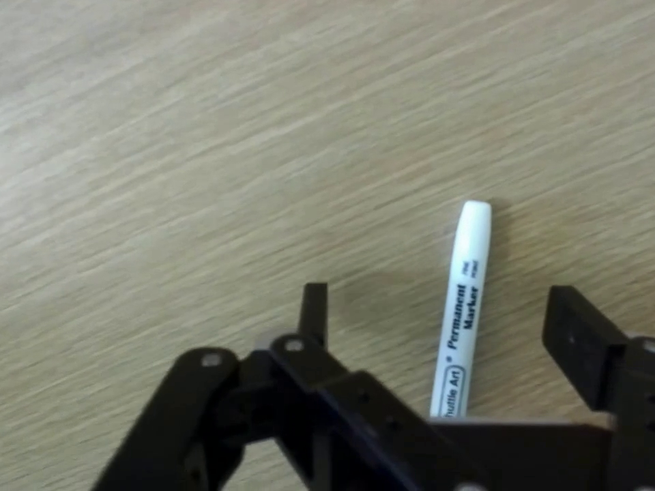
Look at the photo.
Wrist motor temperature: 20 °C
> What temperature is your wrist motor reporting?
20 °C
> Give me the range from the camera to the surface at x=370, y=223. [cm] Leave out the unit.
17
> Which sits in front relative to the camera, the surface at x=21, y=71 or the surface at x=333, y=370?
surface at x=333, y=370
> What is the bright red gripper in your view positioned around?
The gripper is black, not bright red, and it is positioned around a white marker.
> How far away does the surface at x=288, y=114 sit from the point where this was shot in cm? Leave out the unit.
16
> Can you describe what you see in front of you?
A white permanent marker lies on a light wood-grain surface. My black gripper reaches in from the bottom of the view, with one finger on either side of the marker.
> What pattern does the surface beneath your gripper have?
It has a streaky wood-grain pattern running diagonally.
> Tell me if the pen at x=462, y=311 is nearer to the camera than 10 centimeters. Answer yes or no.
No
